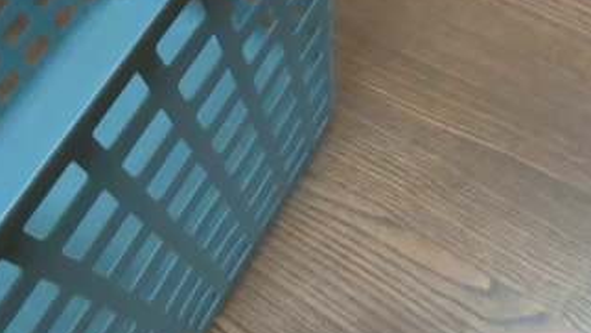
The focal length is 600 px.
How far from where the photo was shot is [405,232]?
0.417m

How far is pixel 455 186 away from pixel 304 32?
0.178m

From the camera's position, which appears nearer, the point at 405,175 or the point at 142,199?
the point at 142,199

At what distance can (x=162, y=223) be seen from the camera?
0.262 metres

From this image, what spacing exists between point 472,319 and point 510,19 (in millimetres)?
251

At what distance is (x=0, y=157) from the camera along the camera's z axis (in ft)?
0.524

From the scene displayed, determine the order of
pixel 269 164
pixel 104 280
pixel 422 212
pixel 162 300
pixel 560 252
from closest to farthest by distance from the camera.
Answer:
pixel 104 280, pixel 162 300, pixel 269 164, pixel 560 252, pixel 422 212

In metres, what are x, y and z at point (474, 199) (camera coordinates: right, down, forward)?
(0.128, 0.024, 0.419)

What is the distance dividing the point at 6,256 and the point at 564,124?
0.383 m

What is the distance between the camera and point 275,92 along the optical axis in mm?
310

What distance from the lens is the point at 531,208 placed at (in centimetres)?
40.8

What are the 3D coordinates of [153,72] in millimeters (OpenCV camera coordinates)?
(-48, -32, 213)

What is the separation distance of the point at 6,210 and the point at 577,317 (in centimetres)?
34.3

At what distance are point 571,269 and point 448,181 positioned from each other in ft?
0.344

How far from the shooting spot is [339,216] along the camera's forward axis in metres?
0.433

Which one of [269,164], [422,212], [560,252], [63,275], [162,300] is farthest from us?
[422,212]

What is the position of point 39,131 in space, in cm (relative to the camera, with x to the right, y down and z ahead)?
(-6.6, -0.9, 16.2)

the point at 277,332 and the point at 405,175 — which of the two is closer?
the point at 277,332

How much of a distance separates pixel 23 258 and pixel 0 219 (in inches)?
1.71

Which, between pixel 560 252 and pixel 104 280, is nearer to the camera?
pixel 104 280

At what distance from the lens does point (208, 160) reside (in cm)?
27.6

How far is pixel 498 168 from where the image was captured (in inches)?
16.80

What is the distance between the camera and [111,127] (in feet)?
0.689
